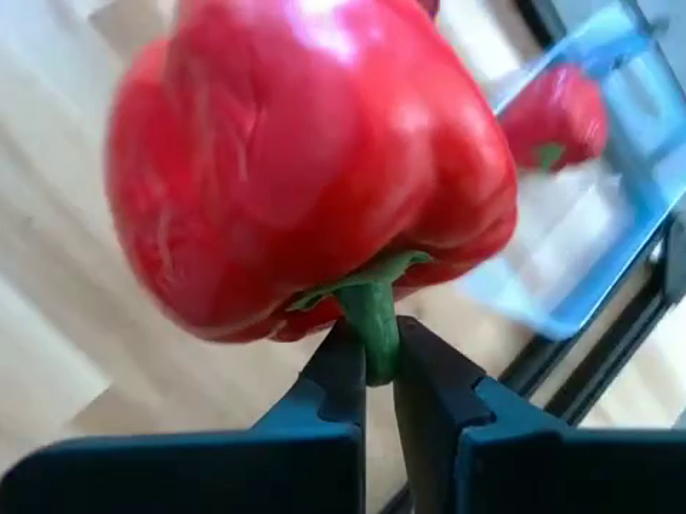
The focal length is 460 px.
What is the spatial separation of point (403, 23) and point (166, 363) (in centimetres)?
26.5

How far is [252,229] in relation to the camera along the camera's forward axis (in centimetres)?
7.7

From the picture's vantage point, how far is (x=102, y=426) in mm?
278

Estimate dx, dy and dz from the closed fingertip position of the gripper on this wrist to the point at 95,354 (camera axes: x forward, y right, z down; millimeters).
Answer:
(167, -159, 39)

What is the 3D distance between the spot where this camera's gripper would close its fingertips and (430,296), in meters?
0.25

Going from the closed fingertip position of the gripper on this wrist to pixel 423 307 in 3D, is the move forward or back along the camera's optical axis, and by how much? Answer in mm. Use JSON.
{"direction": "forward", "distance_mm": 242}

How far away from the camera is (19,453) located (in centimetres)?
26.4

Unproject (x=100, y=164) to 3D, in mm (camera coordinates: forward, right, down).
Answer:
(275, -144, -55)

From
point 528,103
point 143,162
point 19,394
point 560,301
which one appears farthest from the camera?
point 560,301

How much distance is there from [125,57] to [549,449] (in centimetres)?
31.3

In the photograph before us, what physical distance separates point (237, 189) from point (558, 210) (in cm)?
36.9

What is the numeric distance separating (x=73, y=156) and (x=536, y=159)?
0.30 meters

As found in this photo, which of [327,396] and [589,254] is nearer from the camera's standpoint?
[327,396]

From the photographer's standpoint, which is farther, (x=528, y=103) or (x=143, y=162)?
(x=528, y=103)

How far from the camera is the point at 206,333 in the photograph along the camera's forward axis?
0.09 metres

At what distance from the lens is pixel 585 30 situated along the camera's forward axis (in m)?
0.32

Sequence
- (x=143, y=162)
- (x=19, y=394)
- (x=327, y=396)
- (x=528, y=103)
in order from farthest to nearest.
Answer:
(x=528, y=103)
(x=19, y=394)
(x=143, y=162)
(x=327, y=396)

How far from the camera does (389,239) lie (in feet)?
0.26

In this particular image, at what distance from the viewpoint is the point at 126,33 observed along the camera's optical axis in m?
0.28

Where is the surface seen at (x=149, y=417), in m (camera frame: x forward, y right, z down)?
(0.287, -0.120, 0.100)

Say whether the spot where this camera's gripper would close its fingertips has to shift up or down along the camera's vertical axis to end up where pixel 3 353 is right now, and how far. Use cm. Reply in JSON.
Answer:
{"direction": "down", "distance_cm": 3.5}

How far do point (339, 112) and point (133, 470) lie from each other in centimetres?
5.4

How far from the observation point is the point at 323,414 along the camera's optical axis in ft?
0.20

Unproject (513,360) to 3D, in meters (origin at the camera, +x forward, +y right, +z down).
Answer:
(0.380, 0.140, 0.085)

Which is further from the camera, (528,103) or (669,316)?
(669,316)

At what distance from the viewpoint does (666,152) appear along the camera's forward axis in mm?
349

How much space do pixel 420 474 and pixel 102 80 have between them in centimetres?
28.9
